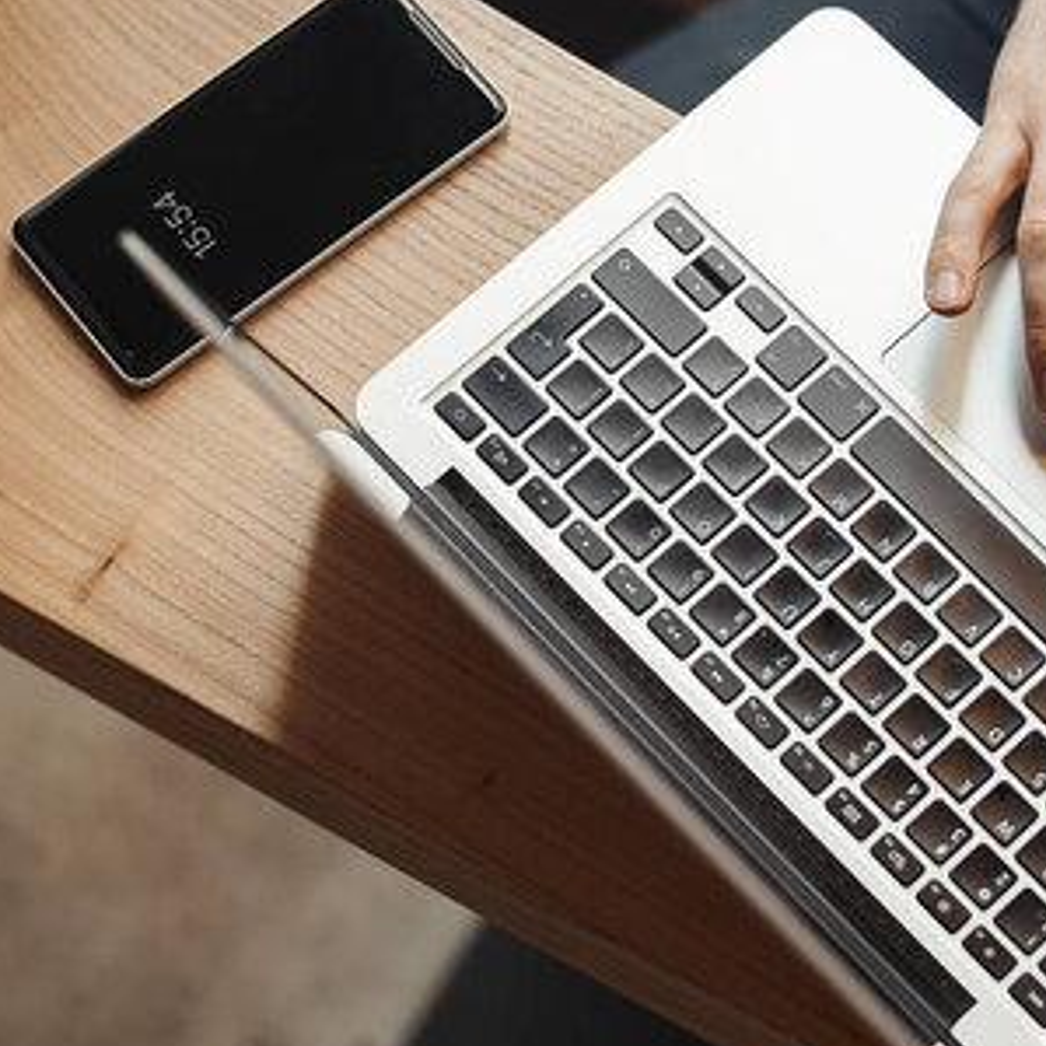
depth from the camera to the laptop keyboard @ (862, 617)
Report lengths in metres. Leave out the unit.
0.690
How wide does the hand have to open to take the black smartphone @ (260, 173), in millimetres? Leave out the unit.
70
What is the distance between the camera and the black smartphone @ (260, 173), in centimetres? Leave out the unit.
74.0
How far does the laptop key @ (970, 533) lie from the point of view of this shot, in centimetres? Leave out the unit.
69.6
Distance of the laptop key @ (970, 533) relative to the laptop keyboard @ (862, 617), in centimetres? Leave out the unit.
4.4
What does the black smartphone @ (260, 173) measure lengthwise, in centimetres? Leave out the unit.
15.8
